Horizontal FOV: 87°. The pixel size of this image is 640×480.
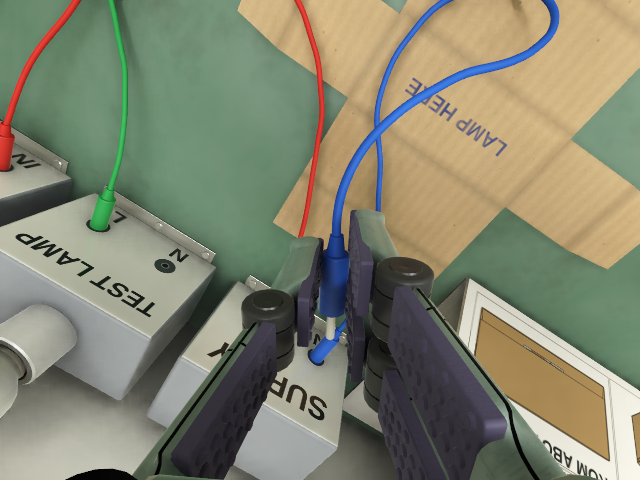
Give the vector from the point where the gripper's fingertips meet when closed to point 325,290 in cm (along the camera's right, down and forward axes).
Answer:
(-0.3, 0.7, 1.1)

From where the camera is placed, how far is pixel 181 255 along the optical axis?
292mm

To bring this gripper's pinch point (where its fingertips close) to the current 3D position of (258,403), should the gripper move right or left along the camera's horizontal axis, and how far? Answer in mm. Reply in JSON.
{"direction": "left", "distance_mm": 20}

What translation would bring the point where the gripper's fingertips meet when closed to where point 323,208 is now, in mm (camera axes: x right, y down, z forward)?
(-3, -39, 136)

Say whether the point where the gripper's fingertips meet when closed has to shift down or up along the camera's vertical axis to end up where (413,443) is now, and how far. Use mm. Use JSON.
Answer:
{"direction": "down", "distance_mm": 29}

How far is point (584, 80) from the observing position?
20.5 centimetres

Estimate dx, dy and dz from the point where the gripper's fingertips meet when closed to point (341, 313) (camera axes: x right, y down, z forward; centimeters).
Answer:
(0.4, 1.8, 1.6)

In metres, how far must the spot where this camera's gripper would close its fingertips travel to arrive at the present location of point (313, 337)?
0.188

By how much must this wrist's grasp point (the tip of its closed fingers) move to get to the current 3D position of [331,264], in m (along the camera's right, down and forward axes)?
(-0.001, -0.004, 0.005)

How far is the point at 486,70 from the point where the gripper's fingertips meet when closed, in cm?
10.7

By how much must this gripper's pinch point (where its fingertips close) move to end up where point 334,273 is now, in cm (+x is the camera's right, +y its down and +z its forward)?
(0.0, -0.1, 0.6)

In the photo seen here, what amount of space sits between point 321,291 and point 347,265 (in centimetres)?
1.6

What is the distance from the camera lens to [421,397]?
6.6 centimetres

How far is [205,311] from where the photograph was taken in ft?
1.084

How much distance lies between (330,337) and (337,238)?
1.96 inches

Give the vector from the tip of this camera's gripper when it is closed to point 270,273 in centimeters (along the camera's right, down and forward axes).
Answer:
(-5.0, 1.6, 17.1)

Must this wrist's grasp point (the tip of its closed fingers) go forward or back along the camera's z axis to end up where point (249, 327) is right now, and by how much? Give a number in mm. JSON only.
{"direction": "back", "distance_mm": 44}

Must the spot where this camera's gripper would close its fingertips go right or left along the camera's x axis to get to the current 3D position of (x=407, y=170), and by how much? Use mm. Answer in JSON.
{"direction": "right", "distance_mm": 58}

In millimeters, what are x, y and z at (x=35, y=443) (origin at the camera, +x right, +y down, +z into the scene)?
(-184, 132, 218)
